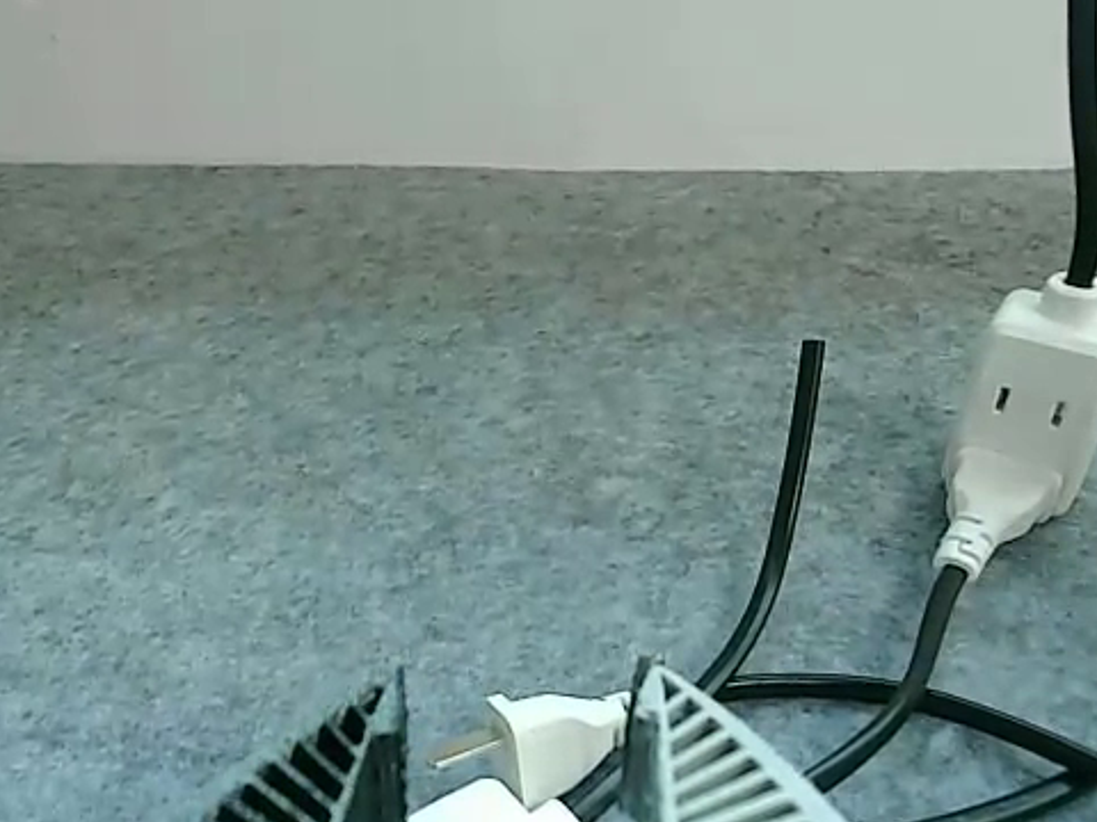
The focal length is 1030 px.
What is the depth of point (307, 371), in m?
0.33
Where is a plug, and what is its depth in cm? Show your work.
Pixel: (1054, 357)
Endpoints: (979, 574), (1079, 289)
Span in the image = sqrt((1079 - 979)**2 + (574 - 289)**2) = 302 px
Physical span ~ 6.2 cm
Distance from the camera = focal length * physical span / span in the image = 1030 * 6.2 / 302 = 21.1 cm
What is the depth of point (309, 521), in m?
0.27
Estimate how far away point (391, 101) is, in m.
0.40
